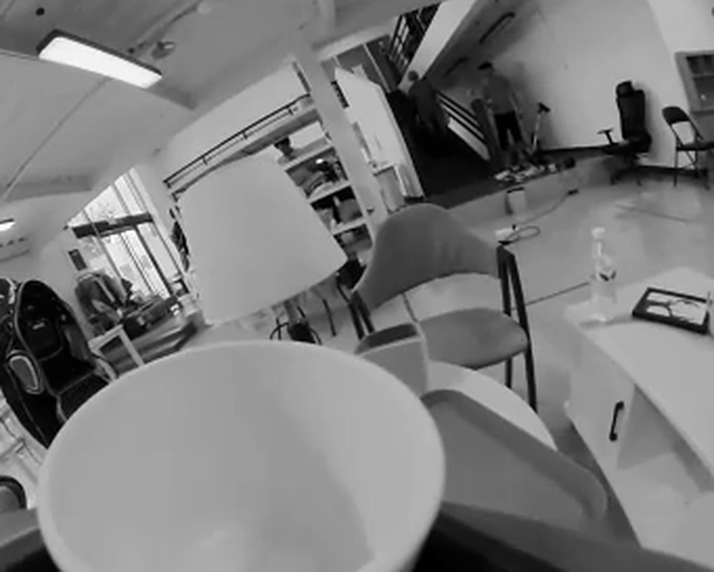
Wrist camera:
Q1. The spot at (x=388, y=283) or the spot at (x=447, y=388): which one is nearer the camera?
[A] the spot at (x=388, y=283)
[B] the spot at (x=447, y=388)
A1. B

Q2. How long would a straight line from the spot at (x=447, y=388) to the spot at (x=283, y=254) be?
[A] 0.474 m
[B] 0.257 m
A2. B

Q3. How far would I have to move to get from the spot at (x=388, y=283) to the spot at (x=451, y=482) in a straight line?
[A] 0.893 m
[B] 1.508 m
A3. A

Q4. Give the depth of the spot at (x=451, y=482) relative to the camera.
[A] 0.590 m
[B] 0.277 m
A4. B

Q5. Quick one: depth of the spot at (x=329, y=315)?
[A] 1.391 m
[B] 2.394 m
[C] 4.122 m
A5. B

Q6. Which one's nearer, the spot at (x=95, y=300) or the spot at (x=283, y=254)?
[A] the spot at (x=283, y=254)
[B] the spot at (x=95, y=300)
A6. A

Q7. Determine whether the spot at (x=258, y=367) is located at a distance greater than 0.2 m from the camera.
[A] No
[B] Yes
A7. A

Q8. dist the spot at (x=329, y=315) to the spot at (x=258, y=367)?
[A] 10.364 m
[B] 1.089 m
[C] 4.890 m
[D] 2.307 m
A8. D

